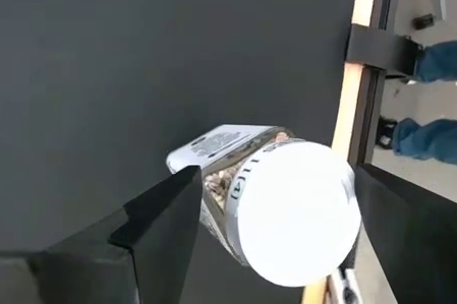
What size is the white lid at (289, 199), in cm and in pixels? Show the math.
True size ≈ 4.1 cm
Opposite edges: (281, 143), (303, 285)
Size in pixels = √((303 - 281)² + (285 - 143)²) = 144 px
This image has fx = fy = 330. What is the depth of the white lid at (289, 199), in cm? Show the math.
Distance = focal length · true size / size in pixels = 330 · 4.1 / 144 = 9.4 cm
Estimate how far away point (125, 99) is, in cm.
17.7
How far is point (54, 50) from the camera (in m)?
0.17
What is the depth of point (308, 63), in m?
0.20
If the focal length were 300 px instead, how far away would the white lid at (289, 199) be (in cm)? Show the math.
Distance = focal length · true size / size in pixels = 300 · 4.1 / 144 = 8.5 cm
